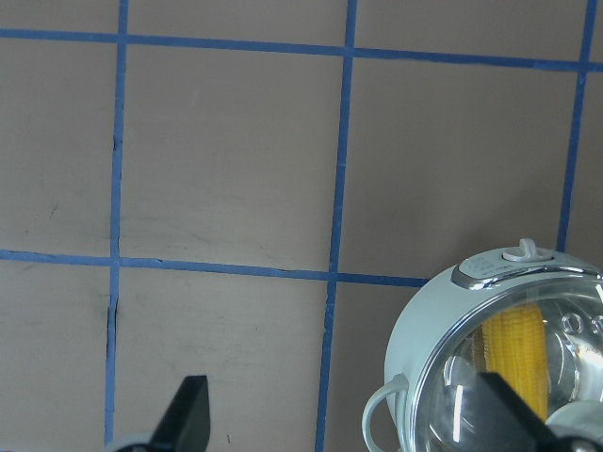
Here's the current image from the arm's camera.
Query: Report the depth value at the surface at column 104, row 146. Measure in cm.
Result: 46.5 centimeters.
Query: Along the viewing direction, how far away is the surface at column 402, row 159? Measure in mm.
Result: 460 millimeters.
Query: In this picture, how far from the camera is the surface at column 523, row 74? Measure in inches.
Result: 17.8 inches.
